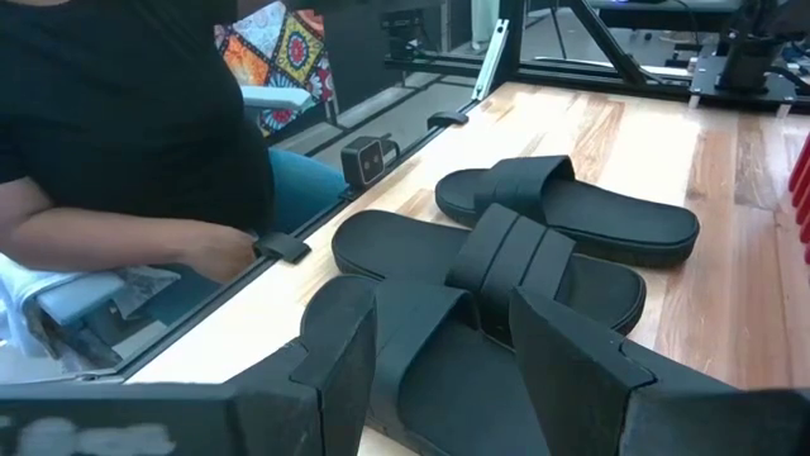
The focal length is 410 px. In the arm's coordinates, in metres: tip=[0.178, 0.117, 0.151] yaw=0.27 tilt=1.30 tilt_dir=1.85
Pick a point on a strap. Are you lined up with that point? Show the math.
Strap: at (510, 185)
Spot straight below the gripper: below the image
Error right in the image ≈ 0.080 m
Error up in the image ≈ 0.254 m
Image right, in the arm's axes = (cos(yaw), sin(yaw)) = (cos(0.27), sin(0.27)) = (0.964, 0.267)
Image up, in the arm's axes = (-sin(yaw), cos(yaw)) = (-0.267, 0.964)
Move = error right × image right + error up × image up = 0.080 × (0.964, 0.267) + 0.254 × (-0.267, 0.964) = (0.009, 0.266) m
Target = tip + move = (0.178, 0.117) + (0.009, 0.266) = (0.187, 0.383) m
Distance to move = √(0.009² + 0.266²) = 0.266 m
Lined up (within 0.02 m)? 0.266 ≥ 0.02, so no
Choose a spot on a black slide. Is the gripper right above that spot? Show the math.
Black slide: at (634, 232)
Spot straight below the gripper: below the image
Error right in the image ≈ 0.180 m
Error up in the image ≈ 0.208 m
Image right, in the arm's axes = (cos(yaw), sin(yaw)) = (cos(0.27), sin(0.27)) = (0.964, 0.267)
Image up, in the arm's axes = (-sin(yaw), cos(yaw)) = (-0.267, 0.964)
Move = error right × image right + error up × image up = 0.180 × (0.964, 0.267) + 0.208 × (-0.267, 0.964) = (0.118, 0.249) m
Target = tip + move = (0.178, 0.117) + (0.118, 0.249) = (0.296, 0.366) m
Distance to move = √(0.118² + 0.249²) = 0.276 m
Lined up (within 0.02 m)? 0.276 ≥ 0.02, so no
